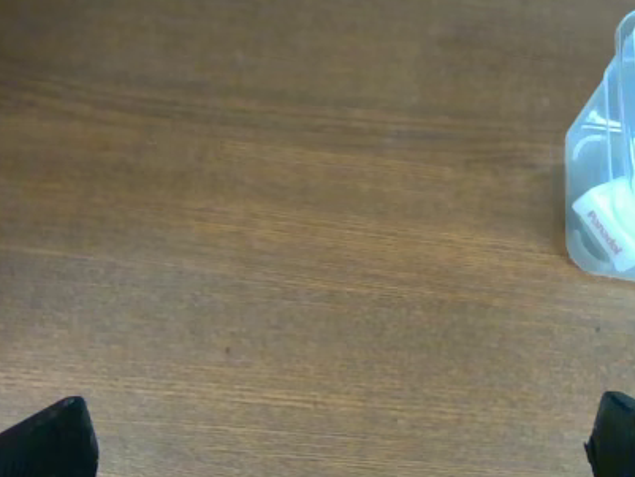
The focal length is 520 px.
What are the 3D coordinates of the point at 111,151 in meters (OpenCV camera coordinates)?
(-0.138, -0.059, 0.354)

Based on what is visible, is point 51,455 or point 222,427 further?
point 222,427

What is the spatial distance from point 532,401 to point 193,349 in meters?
0.199

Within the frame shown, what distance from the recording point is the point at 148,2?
1.329 ft

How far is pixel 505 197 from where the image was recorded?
339mm

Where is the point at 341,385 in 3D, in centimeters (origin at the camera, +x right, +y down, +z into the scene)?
(1.4, 8.5, 29.5)

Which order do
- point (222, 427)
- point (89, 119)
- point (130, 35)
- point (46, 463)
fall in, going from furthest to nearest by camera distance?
point (130, 35) → point (89, 119) → point (222, 427) → point (46, 463)

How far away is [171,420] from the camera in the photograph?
0.948 ft

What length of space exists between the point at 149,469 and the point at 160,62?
0.274m

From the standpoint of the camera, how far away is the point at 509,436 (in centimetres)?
28.2

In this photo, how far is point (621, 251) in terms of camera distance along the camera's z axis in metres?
0.274

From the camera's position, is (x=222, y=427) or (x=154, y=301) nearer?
(x=222, y=427)

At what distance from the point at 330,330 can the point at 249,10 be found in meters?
0.258

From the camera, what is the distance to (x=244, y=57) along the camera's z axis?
384mm

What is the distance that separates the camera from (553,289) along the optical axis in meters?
0.314

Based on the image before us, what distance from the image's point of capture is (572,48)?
38.7 cm

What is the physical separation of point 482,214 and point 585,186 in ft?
0.213

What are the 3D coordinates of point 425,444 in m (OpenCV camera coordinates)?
(0.060, 0.115, 0.282)

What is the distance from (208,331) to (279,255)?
6.2 centimetres

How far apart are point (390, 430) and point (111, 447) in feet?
0.500

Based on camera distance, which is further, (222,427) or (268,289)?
(268,289)

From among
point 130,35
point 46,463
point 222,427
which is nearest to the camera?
point 46,463

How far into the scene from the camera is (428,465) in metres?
0.278
